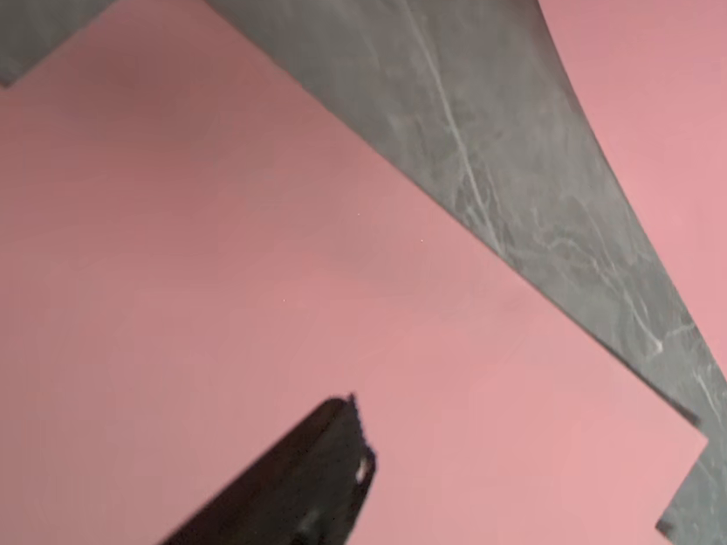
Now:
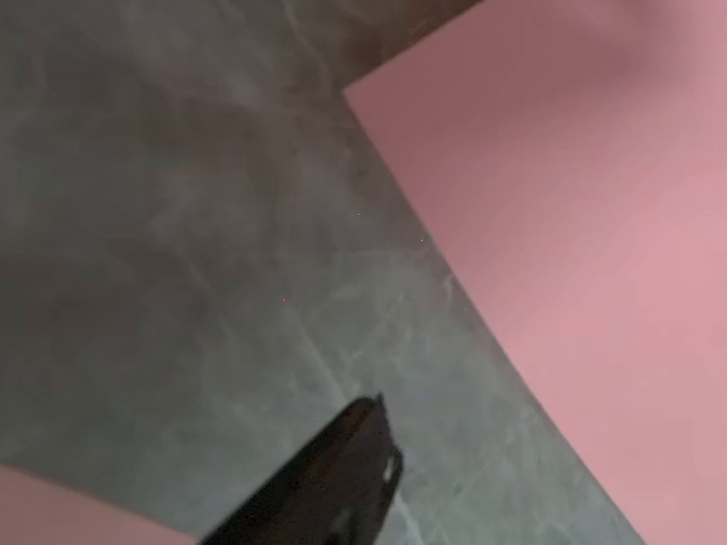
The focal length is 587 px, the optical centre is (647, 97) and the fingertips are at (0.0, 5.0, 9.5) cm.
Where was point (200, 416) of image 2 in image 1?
out of view
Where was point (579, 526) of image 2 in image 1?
[596, 207]
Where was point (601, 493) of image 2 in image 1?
[618, 188]
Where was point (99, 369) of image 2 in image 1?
out of view
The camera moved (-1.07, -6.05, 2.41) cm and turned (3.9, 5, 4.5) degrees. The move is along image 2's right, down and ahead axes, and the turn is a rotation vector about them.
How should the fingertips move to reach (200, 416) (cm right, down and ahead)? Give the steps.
Same point in image 1: out of view, so can't triangulate
Estimated depth ≈ 10.6 cm
Right of the camera ≈ -8.1 cm
Down from the camera ≈ 5.4 cm
From the fingertips = (right, down, depth) - fingertips = (-8.1, 5.4, 10.6) - (0.0, 5.0, 9.5) = (-8.1, 0.4, 1.1) cm
Would closing now pinch that exact spot? no
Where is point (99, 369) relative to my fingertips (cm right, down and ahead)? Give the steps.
Same point in image 1: out of view, so can't triangulate
Estimated depth ≈ 9.8 cm
Right of the camera ≈ -9.1 cm
Down from the camera ≈ 4.3 cm
From the fingertips = (right, down, depth) - fingertips = (-9.1, 4.3, 9.8) - (0.0, 5.0, 9.5) = (-9.1, -0.7, 0.3) cm
Would closing now pinch that exact spot? no
